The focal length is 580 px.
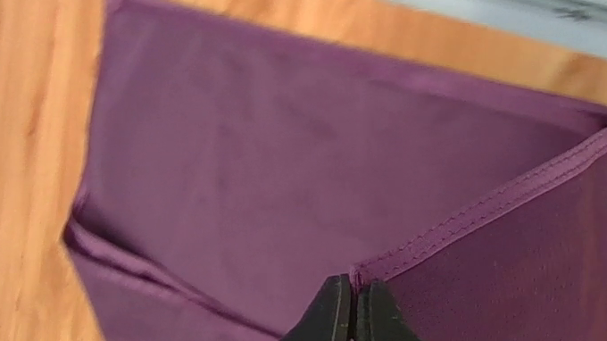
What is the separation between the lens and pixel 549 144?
0.762ft

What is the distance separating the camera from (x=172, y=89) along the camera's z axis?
1.192ft

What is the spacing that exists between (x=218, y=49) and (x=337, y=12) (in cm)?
8.0

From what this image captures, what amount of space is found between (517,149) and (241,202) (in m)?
0.160

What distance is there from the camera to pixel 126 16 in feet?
1.261

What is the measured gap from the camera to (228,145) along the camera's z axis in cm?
33.9

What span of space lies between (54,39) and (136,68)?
9.0cm

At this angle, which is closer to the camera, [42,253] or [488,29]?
[488,29]

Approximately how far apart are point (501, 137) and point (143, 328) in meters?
0.268

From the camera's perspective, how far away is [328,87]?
29.7 cm

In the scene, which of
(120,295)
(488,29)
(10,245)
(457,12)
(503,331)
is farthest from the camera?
(10,245)

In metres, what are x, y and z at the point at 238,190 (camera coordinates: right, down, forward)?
(-0.036, 0.012, 0.335)

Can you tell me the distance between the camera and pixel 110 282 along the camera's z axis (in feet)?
1.330

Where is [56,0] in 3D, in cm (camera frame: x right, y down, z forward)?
(-17.1, -11.7, 42.9)

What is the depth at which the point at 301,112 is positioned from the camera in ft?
1.009

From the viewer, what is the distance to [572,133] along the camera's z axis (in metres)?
0.227

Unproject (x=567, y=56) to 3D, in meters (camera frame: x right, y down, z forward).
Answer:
(0.108, -0.046, 0.231)

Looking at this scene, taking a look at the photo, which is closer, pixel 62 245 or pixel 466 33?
pixel 466 33

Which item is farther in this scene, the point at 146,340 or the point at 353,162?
the point at 146,340

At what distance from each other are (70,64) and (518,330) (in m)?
0.355

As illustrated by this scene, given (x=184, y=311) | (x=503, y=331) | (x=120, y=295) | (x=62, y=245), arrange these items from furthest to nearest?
(x=62, y=245)
(x=120, y=295)
(x=184, y=311)
(x=503, y=331)

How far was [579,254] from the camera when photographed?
20.5cm

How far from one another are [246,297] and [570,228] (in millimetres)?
193
